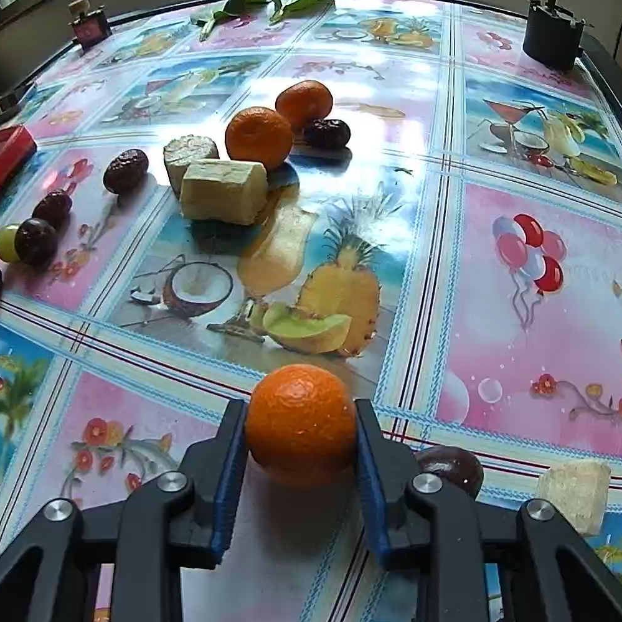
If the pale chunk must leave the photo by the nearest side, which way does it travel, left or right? right
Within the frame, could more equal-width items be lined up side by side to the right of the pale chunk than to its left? no
